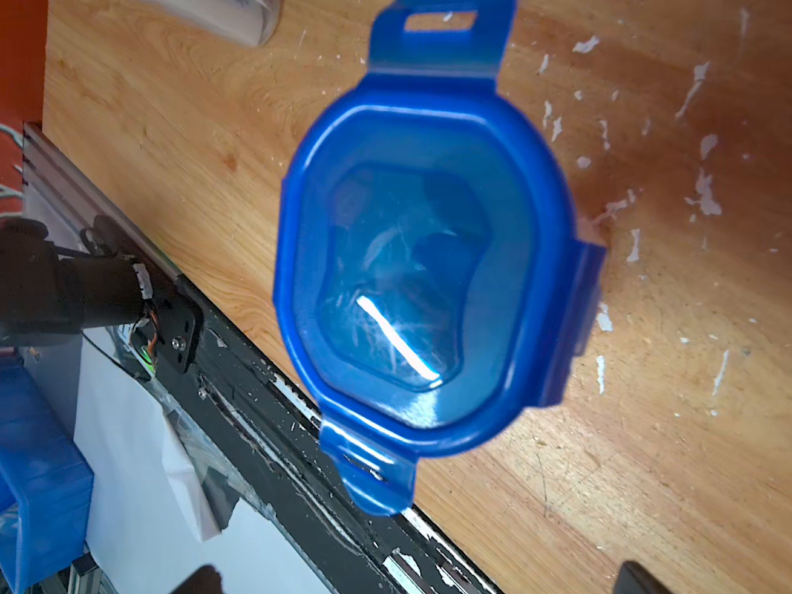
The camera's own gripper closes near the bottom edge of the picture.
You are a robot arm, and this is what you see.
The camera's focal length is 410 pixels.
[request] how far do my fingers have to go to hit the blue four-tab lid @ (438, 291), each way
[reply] right 0.003 metres / up 0.058 metres / forward 0.028 metres
